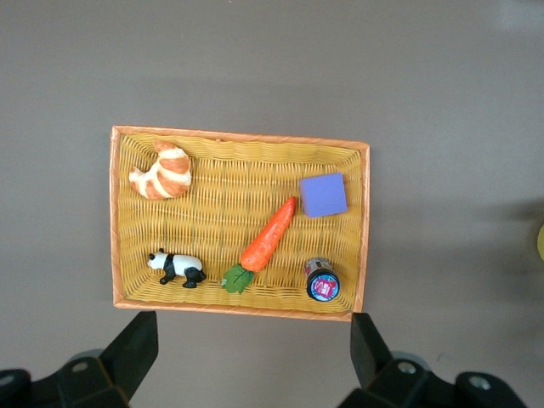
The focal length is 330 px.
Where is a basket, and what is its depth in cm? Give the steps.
Position in the image: (246, 174)
Endpoints: (111, 216), (367, 231)
Span in pixels = √((367 − 111)² + (231 − 216)²) = 256 px
Physical span ≈ 39.7 cm
Distance from the camera = focal length × physical span ÷ span in pixels = 330 × 39.7 ÷ 256 = 51.2 cm
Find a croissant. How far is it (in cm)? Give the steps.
Position in the image: (167, 180)
Endpoints: (145, 197), (182, 150)
Span in pixels = √((182 − 145)² + (197 − 150)²) = 60 px
Physical span ≈ 9.6 cm
Distance from the camera = focal length × physical span ÷ span in pixels = 330 × 9.6 ÷ 60 = 52.8 cm
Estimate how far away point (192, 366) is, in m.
0.593
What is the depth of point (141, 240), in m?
0.558
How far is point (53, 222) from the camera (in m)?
0.567
